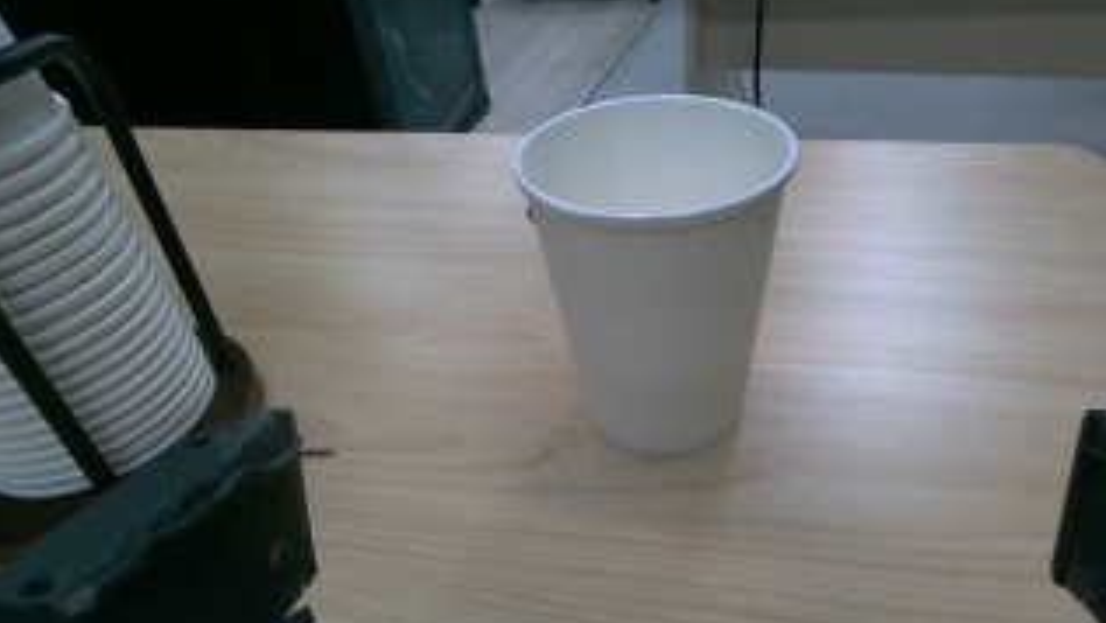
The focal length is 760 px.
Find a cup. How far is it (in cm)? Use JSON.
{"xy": [652, 173], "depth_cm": 23.9}
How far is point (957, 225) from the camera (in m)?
0.33
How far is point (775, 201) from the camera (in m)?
0.19
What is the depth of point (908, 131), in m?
1.93
